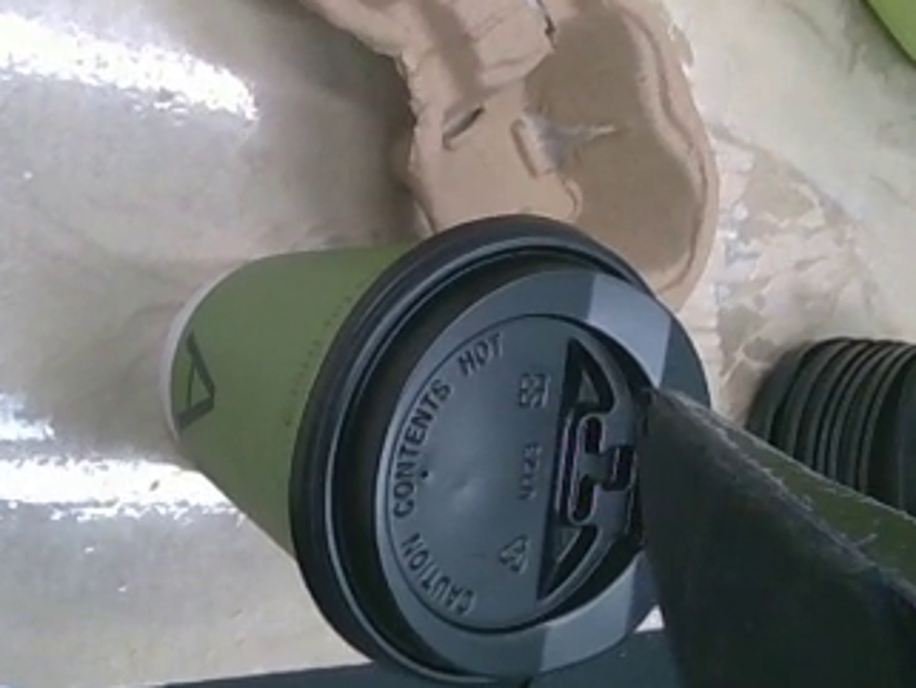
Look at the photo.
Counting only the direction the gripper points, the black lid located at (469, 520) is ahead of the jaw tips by 14 millimeters.
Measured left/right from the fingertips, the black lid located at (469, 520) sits 26 millimeters right.
